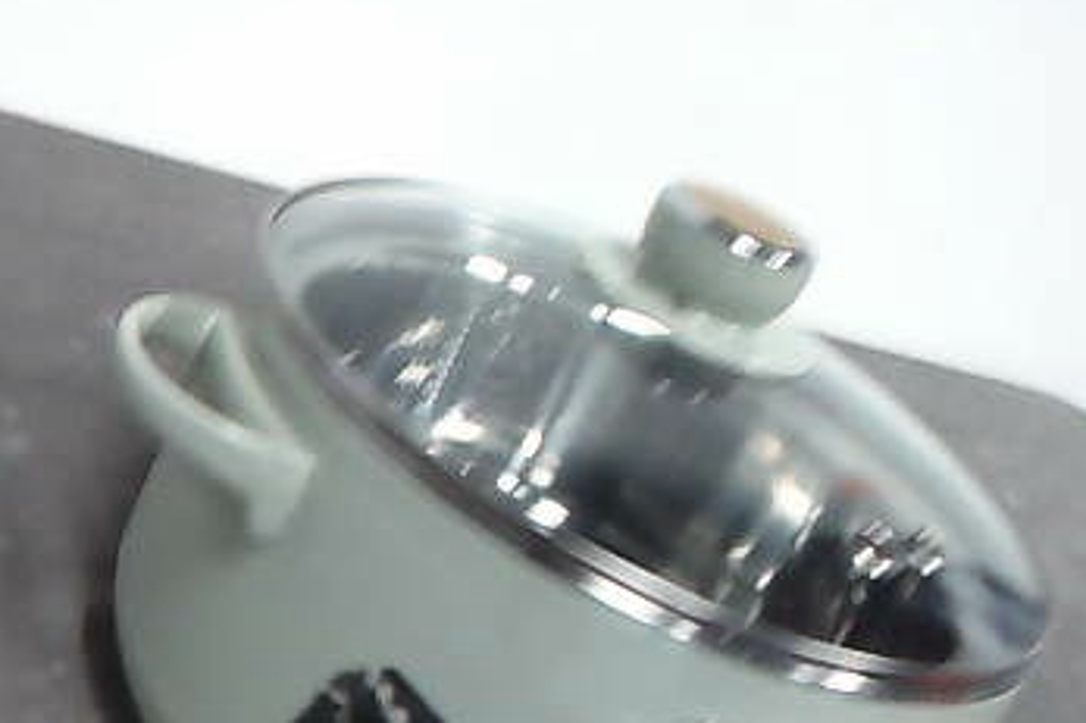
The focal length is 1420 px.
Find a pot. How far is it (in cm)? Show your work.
Pixel: (696, 718)
Edges: (127, 390), (1017, 679)
Apparent size = √((1017 − 127)² + (679 − 390)²) = 936 px
Real size ≈ 22.2 cm
Depth = focal length × real size ÷ apparent size = 1420 × 22.2 ÷ 936 = 33.7 cm
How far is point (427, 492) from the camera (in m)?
0.312
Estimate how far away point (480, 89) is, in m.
0.863
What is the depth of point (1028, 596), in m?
0.395
